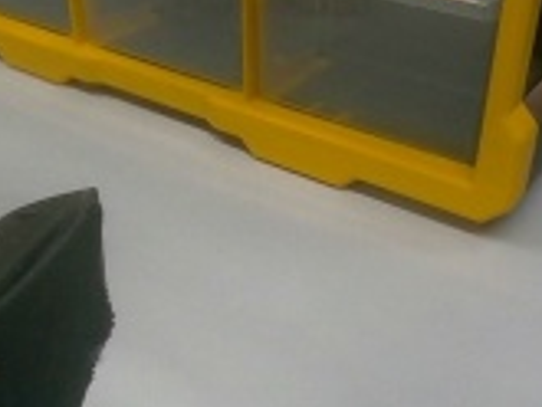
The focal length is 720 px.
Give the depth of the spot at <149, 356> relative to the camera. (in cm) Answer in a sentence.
Relative to the camera, the spot at <149, 356> sits at a depth of 24.0 cm.
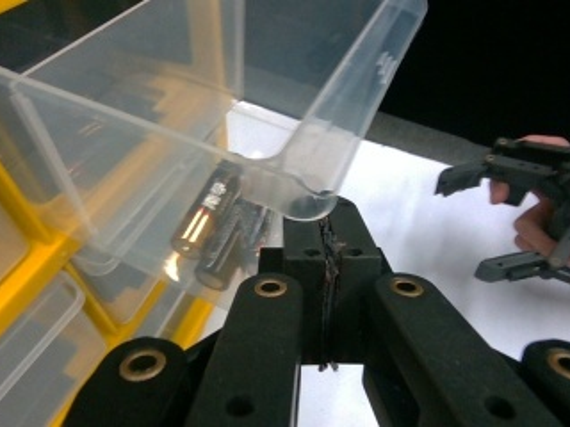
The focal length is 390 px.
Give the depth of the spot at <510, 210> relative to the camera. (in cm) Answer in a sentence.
Relative to the camera, the spot at <510, 210> sits at a depth of 47.2 cm.
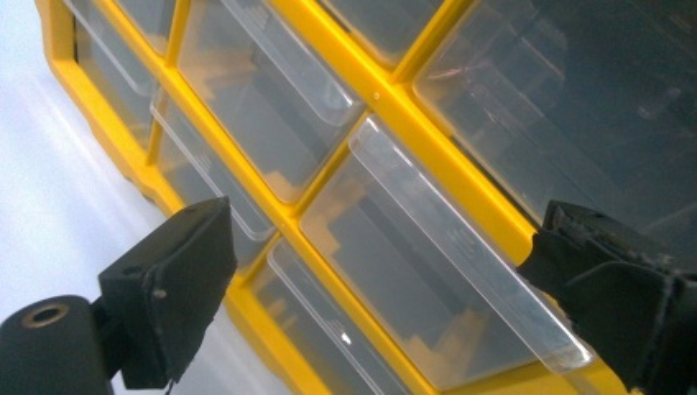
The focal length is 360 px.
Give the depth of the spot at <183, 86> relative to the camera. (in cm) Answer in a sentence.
Relative to the camera, the spot at <183, 86> sits at a depth of 21.4 cm.
